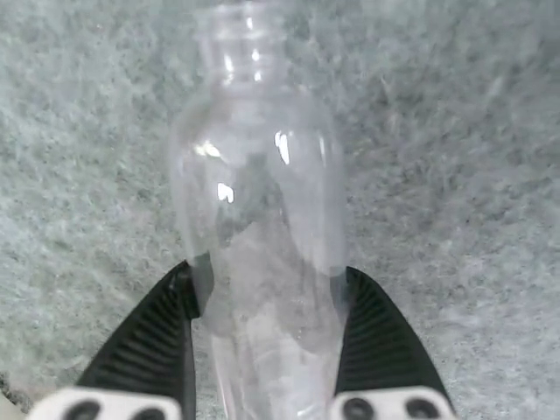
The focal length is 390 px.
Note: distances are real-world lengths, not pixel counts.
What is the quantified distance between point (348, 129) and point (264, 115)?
0.091 feet

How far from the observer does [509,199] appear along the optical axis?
132mm

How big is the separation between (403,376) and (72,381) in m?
0.182

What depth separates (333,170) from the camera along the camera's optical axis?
0.414 feet

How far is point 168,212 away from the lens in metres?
0.146

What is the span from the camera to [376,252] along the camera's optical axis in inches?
5.78

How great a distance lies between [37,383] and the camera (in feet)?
0.662

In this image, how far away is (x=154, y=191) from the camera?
143mm

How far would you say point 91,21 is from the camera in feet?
0.385

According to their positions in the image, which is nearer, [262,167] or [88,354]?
[262,167]

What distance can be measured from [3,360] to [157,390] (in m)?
0.166

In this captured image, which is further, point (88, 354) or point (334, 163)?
point (88, 354)

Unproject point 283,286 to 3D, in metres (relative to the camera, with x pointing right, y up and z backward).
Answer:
(-0.001, -0.026, -0.137)

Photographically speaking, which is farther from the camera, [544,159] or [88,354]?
[88,354]

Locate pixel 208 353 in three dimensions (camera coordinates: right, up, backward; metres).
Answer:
(-0.033, -0.060, -0.167)

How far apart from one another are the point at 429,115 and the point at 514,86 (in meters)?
0.024

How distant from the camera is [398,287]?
154 mm
